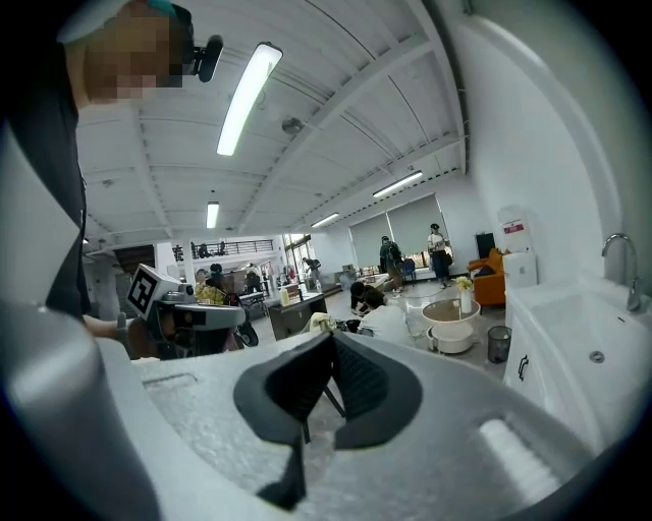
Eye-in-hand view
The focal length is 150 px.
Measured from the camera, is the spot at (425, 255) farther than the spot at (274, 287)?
No
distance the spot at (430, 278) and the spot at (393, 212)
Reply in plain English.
The distance is about 8.6 feet.
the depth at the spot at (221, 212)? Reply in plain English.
Roughly 10.9 feet from the viewpoint.
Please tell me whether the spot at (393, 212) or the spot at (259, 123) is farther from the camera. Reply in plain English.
I think the spot at (393, 212).
